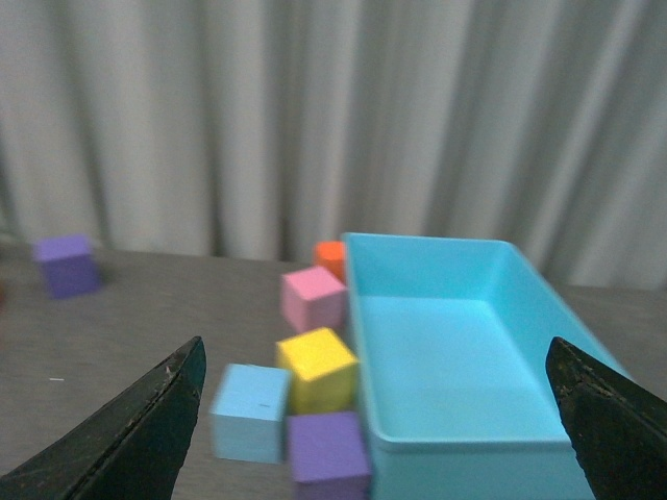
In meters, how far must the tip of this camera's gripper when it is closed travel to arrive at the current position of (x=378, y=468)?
0.256

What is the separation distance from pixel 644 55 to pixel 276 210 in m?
0.574

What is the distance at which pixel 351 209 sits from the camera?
2.278ft

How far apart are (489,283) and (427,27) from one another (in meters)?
0.370

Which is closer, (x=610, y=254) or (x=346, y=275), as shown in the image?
(x=346, y=275)

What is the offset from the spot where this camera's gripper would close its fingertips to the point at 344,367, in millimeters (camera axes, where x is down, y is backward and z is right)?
(87, -306, 2)

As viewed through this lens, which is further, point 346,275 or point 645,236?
point 645,236

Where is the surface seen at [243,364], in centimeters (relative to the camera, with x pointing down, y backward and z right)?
(12.7, -48.2, -10.5)

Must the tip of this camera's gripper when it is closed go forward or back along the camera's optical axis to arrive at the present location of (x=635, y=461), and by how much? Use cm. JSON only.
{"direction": "back", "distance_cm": 2.6}

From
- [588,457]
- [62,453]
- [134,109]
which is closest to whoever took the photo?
[62,453]

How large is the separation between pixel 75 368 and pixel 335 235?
40.2cm

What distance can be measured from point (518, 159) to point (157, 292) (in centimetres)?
58.5

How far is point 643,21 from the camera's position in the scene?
0.551 meters

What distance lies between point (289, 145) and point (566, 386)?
0.596 meters

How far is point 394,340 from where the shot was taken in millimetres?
537

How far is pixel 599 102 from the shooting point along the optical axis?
593 mm

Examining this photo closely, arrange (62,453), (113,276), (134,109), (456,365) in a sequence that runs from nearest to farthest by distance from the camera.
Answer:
(62,453) → (456,365) → (134,109) → (113,276)

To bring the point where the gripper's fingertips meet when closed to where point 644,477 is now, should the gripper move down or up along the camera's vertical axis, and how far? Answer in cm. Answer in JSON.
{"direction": "down", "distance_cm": 1.7}

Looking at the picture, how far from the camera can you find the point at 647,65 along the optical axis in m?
0.581

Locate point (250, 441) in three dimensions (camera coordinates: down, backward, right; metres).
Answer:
(0.165, -0.365, -0.074)

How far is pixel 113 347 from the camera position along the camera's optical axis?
0.484 meters

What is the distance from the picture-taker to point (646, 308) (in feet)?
2.160

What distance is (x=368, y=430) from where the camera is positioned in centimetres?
32.6

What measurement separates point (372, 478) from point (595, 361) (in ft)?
0.945

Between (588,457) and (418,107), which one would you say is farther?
(418,107)

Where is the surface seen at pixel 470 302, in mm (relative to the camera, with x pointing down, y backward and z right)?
(72, -628, 207)

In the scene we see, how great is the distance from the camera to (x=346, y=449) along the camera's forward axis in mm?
333
